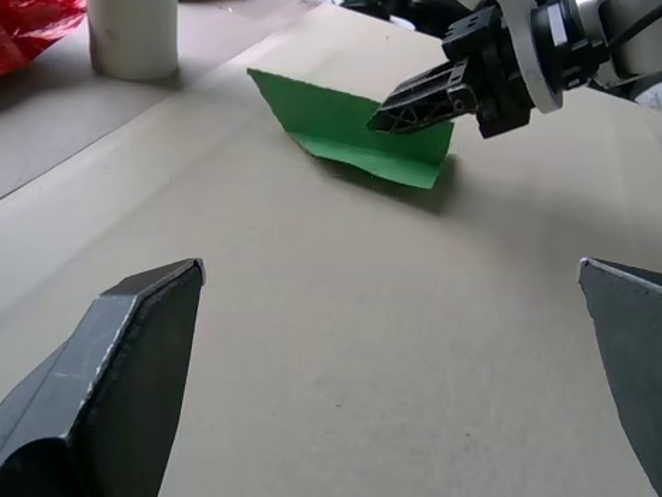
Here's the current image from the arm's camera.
From where the picture was taken, pixel (565, 204) is about 0.381 m away.
In camera coordinates, pixel (98, 110) has a depth of 0.380 m.
The Euclidean distance from pixel (309, 240) to pixel (565, 204) measures 0.192 m.
From pixel (315, 398) to pixel (58, 0) it is 0.350 m.
Pixel (257, 278) has a depth from the camera of 0.279 m.
Between pixel (58, 0) and pixel (309, 240), the one more in the foreground is pixel (309, 240).
From the look of it, pixel (254, 191) is 0.336 m from the camera.
From the look of it, pixel (315, 398) is 0.231 m from the camera.
